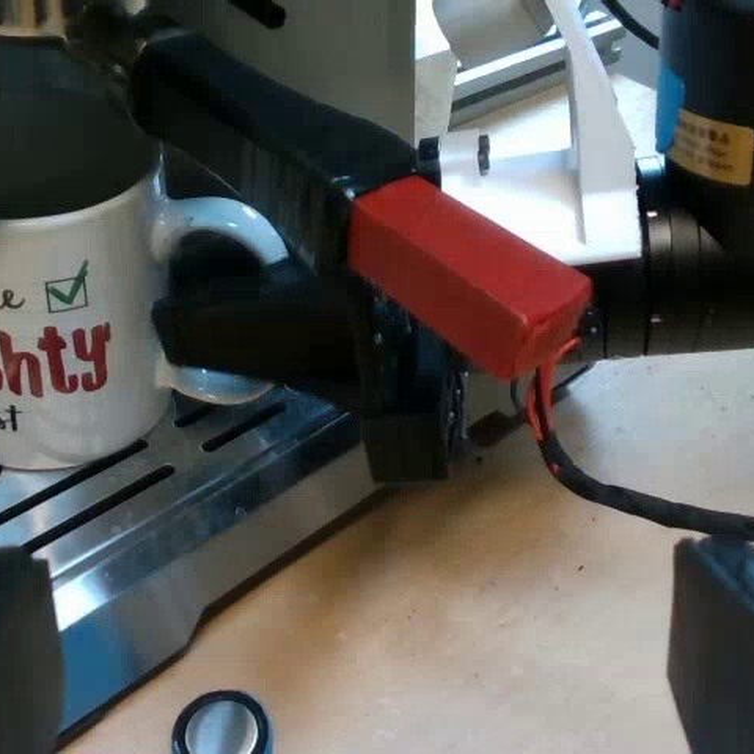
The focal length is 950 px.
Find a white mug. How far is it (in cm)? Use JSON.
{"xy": [13, 299], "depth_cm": 26.1}
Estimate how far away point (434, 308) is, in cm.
18.1
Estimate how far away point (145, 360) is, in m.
0.305
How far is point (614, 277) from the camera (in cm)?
26.8
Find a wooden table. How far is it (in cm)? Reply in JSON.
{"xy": [492, 613], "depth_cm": 35.3}
